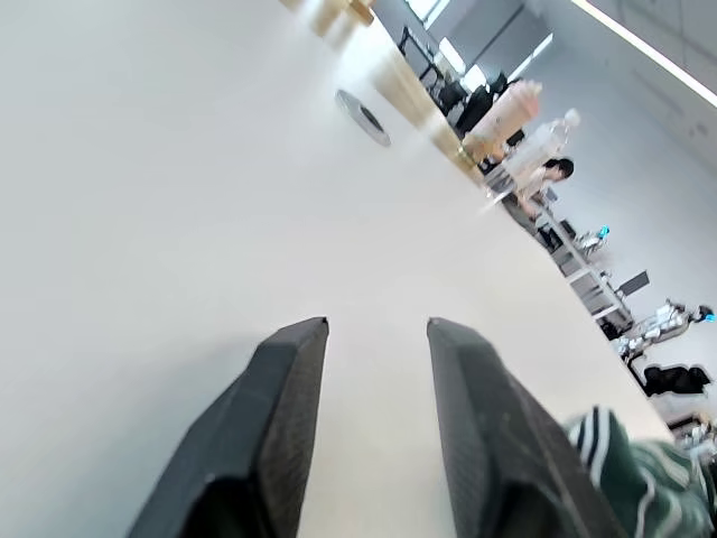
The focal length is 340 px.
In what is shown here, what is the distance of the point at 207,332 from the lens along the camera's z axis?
95mm

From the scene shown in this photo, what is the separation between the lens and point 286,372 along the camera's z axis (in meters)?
0.068

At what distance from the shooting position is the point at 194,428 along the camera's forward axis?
0.063 m

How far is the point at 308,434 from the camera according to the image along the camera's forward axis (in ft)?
0.264

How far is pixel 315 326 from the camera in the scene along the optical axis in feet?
0.314

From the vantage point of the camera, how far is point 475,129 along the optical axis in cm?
80.6
